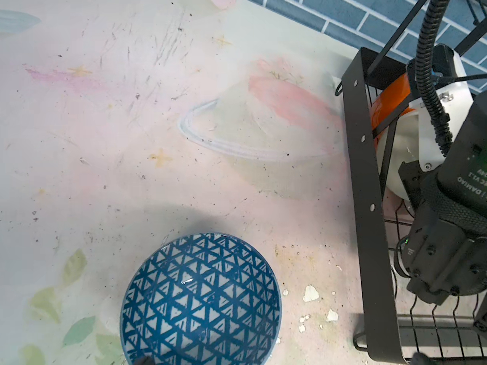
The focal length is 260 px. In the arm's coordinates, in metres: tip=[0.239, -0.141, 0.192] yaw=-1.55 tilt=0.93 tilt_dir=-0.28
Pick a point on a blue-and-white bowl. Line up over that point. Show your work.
Blue-and-white bowl: at (202, 315)
Spot straight below the gripper: (218, 341)
Gap right in the image ≈ -0.015 m
Gap up in the image ≈ 0.020 m
Image right, in the arm's axes = (cos(yaw), sin(yaw)) = (cos(-1.55), sin(-1.55)) = (0.021, -1.000)
Image up, in the arm's axes = (-sin(yaw), cos(yaw)) = (1.000, 0.021)
Move = gap right × image right + gap up × image up = -0.015 × (0.021, -1.000) + 0.020 × (1.000, 0.021) = (0.020, 0.015) m
New position = tip + move = (0.239, -0.141) + (0.020, 0.015) = (0.259, -0.126) m
Distance to move = √(0.020² + 0.015²) = 0.025 m
Lined up before the move (within 0.02 m)? 0.025 ≥ 0.02, so no
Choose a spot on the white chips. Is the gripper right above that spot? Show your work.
White chips: at (310, 294)
Spot straight below the gripper: (218, 341)
Gap right in the image ≈ 0.108 m
Gap up in the image ≈ 0.044 m
Image right, in the arm's axes = (cos(yaw), sin(yaw)) = (cos(-1.55), sin(-1.55)) = (0.021, -1.000)
Image up, in the arm's axes = (-sin(yaw), cos(yaw)) = (1.000, 0.021)
Move = gap right × image right + gap up × image up = 0.108 × (0.021, -1.000) + 0.044 × (1.000, 0.021) = (0.046, -0.107) m
New position = tip + move = (0.239, -0.141) + (0.046, -0.107) = (0.285, -0.248) m
Distance to move = √(0.046² + (-0.107)²) = 0.116 m
Lined up (within 0.02 m)? 0.116 ≥ 0.02, so no
